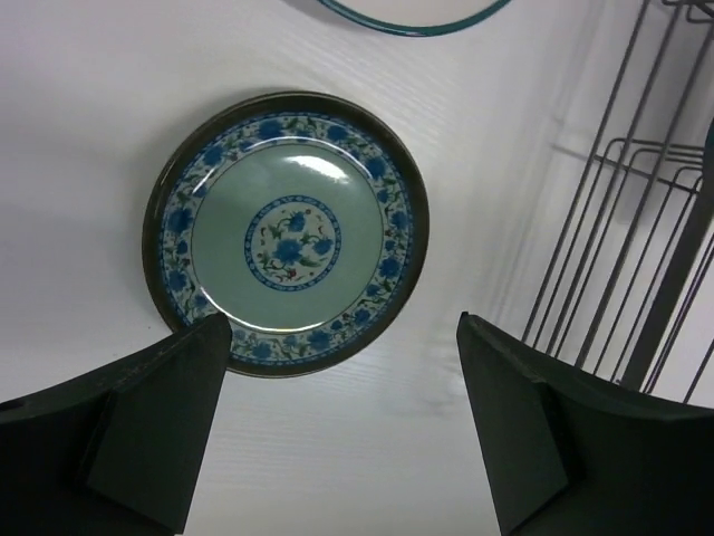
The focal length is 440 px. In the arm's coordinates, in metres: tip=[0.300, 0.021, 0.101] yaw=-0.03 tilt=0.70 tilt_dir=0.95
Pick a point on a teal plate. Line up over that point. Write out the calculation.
Teal plate: at (286, 222)
Spot straight below the gripper: (270, 255)
Error right in the picture ~ 0.010 m
Error up in the picture ~ 0.016 m
Picture right, in the arm's axes = (cos(yaw), sin(yaw)) = (cos(-0.03), sin(-0.03)) = (1.000, -0.030)
Picture up, in the arm's axes = (-sin(yaw), cos(yaw)) = (0.030, 1.000)
Move = error right * picture right + error up * picture up = 0.010 * (1.000, -0.030) + 0.016 * (0.030, 1.000) = (0.010, 0.016) m
Target = tip + move = (0.300, 0.021) + (0.010, 0.016) = (0.310, 0.037) m
Distance to move = sqrt(0.010**2 + 0.016**2) = 0.019 m
Lined up already (within 0.02 m)? 0.019 < 0.02, so yes
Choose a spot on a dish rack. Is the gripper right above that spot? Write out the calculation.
Dish rack: at (618, 312)
Spot straight below the gripper: (270, 255)
Error right in the picture ~ 0.312 m
Error up in the picture ~ -0.093 m
Picture right, in the arm's axes = (cos(yaw), sin(yaw)) = (cos(-0.03), sin(-0.03)) = (1.000, -0.030)
Picture up, in the arm's axes = (-sin(yaw), cos(yaw)) = (0.030, 1.000)
Move = error right * picture right + error up * picture up = 0.312 * (1.000, -0.030) + (-0.093) * (0.030, 1.000) = (0.309, -0.102) m
Target = tip + move = (0.300, 0.021) + (0.309, -0.102) = (0.609, -0.081) m
Distance to move = sqrt(0.309**2 + (-0.102)**2) = 0.325 m
Lined up (within 0.02 m)? 0.325 >= 0.02, so no
